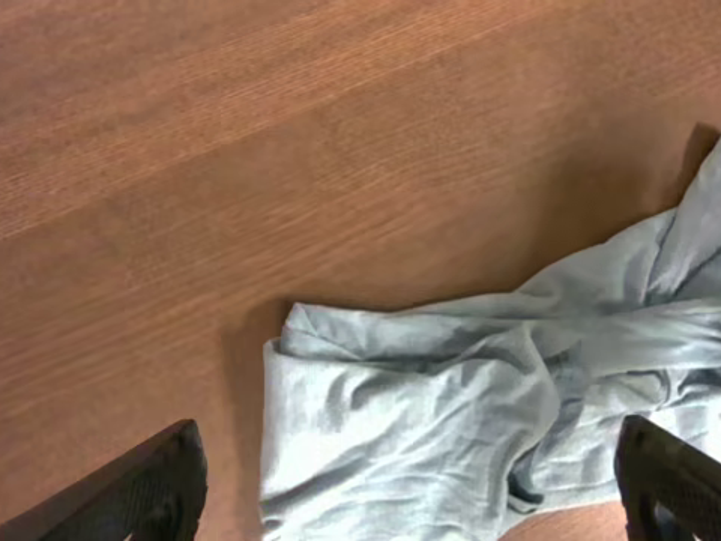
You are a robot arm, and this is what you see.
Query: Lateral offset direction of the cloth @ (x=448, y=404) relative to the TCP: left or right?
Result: Right.
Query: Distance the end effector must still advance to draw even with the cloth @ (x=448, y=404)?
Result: 188 mm.
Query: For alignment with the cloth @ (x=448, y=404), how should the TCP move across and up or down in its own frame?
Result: Right: 24 mm / down: 156 mm.
